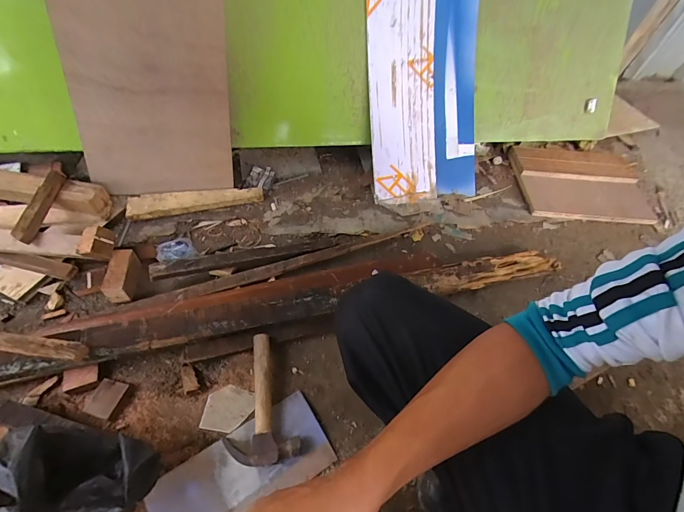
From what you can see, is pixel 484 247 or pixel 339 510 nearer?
pixel 339 510

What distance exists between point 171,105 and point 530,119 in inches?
40.02

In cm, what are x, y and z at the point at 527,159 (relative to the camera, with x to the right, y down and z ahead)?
(59.7, -31.1, 109.5)

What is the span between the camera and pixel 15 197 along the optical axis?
75.3 cm

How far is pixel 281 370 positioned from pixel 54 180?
642mm

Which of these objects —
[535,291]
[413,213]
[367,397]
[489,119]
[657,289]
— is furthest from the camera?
[489,119]

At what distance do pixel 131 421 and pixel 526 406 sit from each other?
619 mm

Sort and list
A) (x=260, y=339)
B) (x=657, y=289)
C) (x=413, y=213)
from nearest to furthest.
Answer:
1. (x=657, y=289)
2. (x=260, y=339)
3. (x=413, y=213)

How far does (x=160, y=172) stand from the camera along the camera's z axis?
0.846m

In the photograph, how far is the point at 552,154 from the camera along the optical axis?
1154mm

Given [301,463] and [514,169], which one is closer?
[301,463]

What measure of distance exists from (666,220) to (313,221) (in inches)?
42.40

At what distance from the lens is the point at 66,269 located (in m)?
0.702

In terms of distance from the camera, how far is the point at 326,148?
3.345 feet

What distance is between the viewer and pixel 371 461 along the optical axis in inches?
10.78

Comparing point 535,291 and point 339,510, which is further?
point 535,291

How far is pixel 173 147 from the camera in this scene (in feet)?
2.655

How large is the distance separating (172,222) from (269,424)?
533 mm

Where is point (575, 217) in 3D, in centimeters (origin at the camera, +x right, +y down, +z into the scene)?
(69.2, -11.5, 100.8)

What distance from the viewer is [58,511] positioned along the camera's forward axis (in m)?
0.435

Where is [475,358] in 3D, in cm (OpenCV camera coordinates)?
(12.2, 9.4, 31.0)

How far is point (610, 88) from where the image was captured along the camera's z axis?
1.176 metres

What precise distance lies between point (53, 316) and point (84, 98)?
45.9 centimetres
